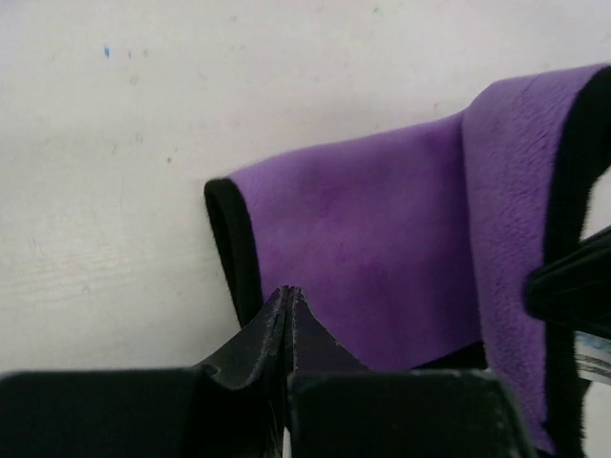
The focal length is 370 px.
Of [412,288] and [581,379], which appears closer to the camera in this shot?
[581,379]

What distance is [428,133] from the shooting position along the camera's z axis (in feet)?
0.68

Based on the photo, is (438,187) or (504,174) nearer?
(504,174)

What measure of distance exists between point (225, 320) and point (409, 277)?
0.10 meters

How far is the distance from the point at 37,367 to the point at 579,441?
0.20m

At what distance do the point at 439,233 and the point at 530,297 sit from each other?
0.299ft

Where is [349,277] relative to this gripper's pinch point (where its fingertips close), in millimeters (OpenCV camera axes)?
(27, -2, 38)

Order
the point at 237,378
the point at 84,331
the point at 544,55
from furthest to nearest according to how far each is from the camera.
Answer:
the point at 544,55 > the point at 84,331 > the point at 237,378

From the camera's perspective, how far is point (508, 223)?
0.387ft

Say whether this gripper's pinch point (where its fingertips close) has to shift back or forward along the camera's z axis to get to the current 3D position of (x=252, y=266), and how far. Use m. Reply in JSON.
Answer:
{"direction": "forward", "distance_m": 0.019}

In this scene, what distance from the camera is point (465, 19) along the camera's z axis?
0.819 ft

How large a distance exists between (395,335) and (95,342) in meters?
0.14

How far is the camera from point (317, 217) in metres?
0.18

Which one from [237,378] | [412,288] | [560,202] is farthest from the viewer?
[412,288]

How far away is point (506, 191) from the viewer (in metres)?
0.12

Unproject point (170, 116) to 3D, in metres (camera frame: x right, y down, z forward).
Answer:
(-0.072, -0.059, 0.190)

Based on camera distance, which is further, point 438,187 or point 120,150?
point 438,187

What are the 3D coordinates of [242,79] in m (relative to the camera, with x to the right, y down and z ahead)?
(-0.038, -0.083, 0.203)

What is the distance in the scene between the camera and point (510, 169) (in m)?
0.12

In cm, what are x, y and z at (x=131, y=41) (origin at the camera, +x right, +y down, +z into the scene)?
(-9.3, -9.9, 19.0)

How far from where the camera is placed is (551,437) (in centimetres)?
11.2

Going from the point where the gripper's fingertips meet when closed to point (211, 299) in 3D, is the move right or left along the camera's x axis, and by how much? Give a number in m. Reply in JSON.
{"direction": "left", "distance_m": 0.041}

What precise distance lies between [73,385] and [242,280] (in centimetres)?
13.4

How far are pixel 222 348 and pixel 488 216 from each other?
3.81 inches

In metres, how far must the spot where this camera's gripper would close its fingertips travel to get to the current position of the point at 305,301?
0.03

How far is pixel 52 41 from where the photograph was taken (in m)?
0.18

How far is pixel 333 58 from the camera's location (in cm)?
21.9
